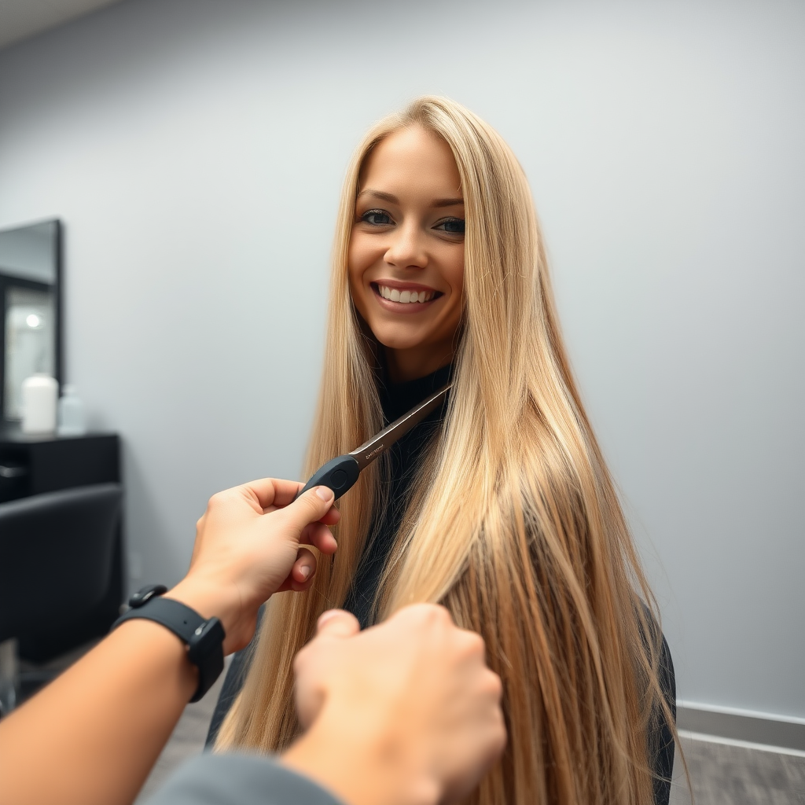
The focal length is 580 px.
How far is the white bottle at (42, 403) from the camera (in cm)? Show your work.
Edge pixels: (39, 373), (39, 433)
Real size ≈ 25.8 cm
Size in the image = 433 − 373 = 60 px
Distance from the camera = focal length × real size ÷ size in the image = 580 × 25.8 ÷ 60 = 249.4 cm
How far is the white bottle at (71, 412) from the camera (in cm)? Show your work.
Edge pixels: (71, 383), (71, 434)
Real size ≈ 22.9 cm
Size in the image = 434 − 383 = 51 px
Distance from the camera = focal length × real size ÷ size in the image = 580 × 22.9 ÷ 51 = 260.4 cm
